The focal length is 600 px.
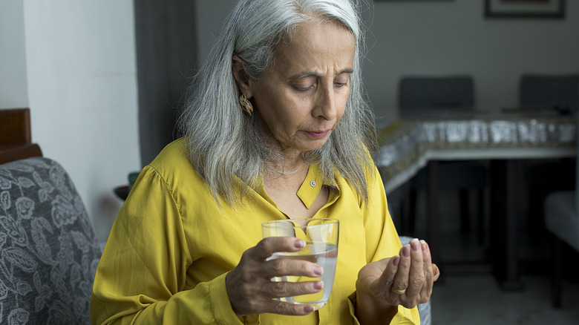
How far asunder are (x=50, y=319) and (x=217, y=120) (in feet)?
1.71

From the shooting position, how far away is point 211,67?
118 centimetres

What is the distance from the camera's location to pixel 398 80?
510 centimetres

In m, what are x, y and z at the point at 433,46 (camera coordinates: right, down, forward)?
(1.22, -0.98, 5.03)

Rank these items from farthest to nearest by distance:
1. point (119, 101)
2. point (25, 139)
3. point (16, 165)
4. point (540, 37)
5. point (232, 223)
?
point (540, 37) → point (119, 101) → point (25, 139) → point (16, 165) → point (232, 223)

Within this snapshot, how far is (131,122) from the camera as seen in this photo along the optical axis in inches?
110

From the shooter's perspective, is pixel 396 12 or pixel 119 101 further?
pixel 396 12

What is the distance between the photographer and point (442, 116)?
3.50 m

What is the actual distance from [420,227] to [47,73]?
12.5 feet

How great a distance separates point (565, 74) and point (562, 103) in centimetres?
158

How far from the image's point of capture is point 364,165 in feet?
4.35

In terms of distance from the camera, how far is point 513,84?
502 cm

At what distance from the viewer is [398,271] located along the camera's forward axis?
92cm

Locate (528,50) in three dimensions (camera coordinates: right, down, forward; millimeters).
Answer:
(1991, -932, 4969)

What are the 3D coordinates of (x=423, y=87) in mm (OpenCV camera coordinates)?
(1121, -630, 4984)

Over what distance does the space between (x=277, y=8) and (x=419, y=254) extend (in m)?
0.50

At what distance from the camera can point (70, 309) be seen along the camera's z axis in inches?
51.1

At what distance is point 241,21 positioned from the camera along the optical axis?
1.12 m

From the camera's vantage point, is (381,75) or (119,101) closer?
(119,101)

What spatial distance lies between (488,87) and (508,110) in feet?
4.43

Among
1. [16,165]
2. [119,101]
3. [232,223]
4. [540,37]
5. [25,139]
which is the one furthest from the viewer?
[540,37]

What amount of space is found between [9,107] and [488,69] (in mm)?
4223

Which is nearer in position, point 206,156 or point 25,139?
point 206,156
